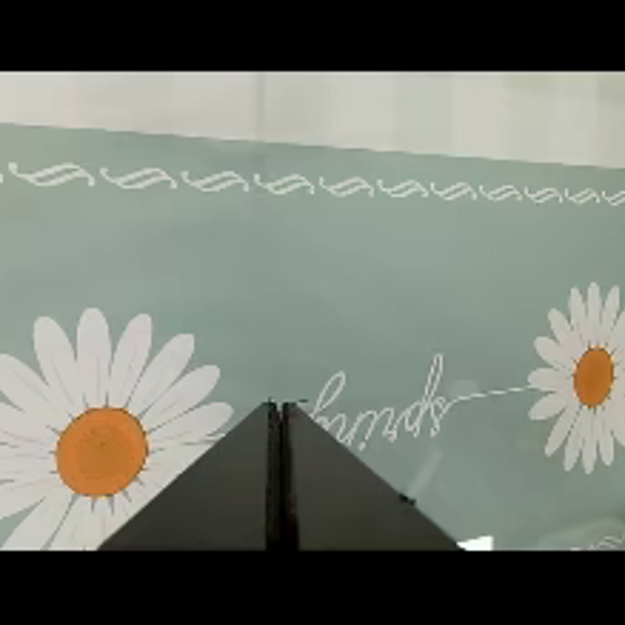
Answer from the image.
the spot at (429,423) camera depth	0.375 metres
the spot at (406,358) depth estimate	0.364 metres
the spot at (580,398) z distance from camera	0.440 metres
larger camera distance the spot at (201,398) or the spot at (475,312)	the spot at (475,312)
3D distance between the spot at (586,392) and the spot at (580,398)	0.006 metres
the spot at (546,346) camera depth	0.420 metres
measured depth of the spot at (586,392)	0.443 metres
